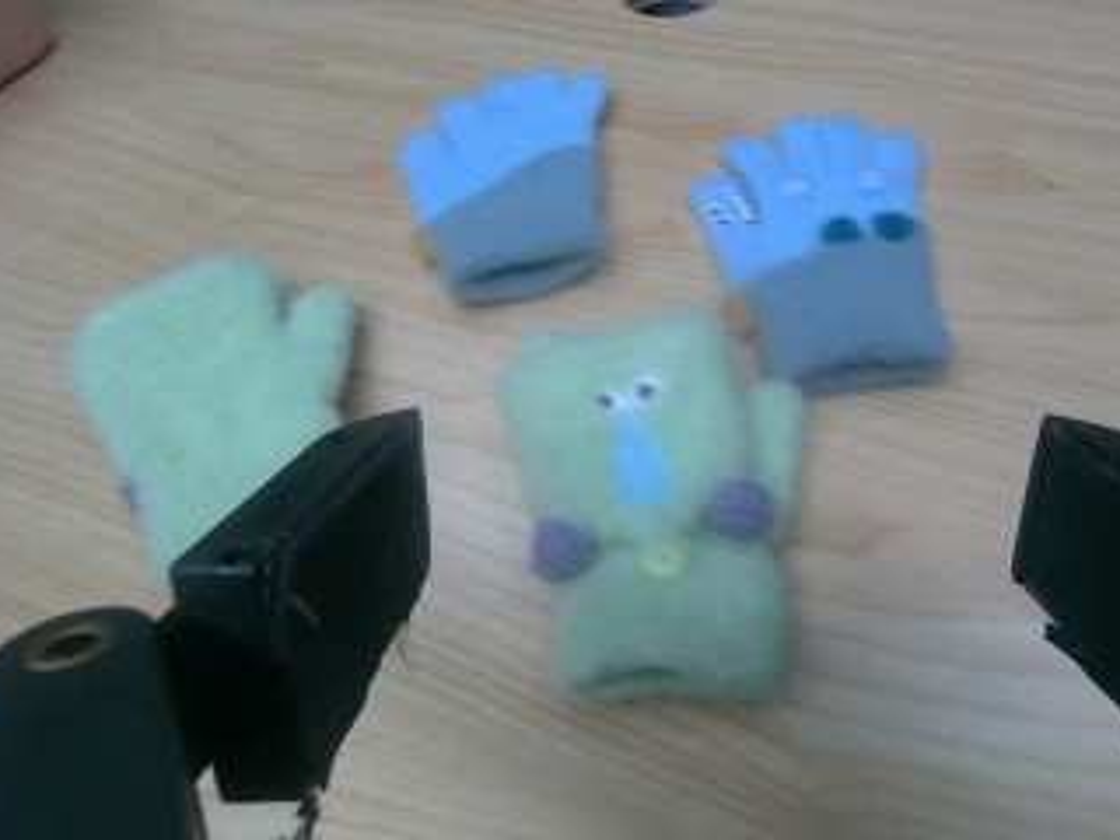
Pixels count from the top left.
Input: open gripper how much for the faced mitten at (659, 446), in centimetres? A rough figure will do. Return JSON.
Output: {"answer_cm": 7}
